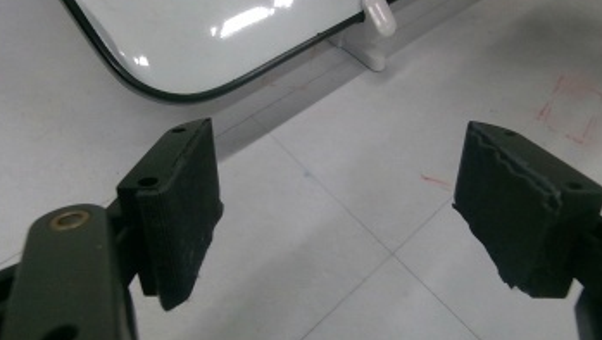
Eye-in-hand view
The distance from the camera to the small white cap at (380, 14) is 0.181 metres.
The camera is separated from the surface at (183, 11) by 0.147 metres.
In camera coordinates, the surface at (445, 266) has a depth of 0.145 metres.
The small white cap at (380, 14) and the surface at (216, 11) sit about 0.078 metres from each other.
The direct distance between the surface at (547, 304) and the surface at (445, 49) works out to 0.148 metres.
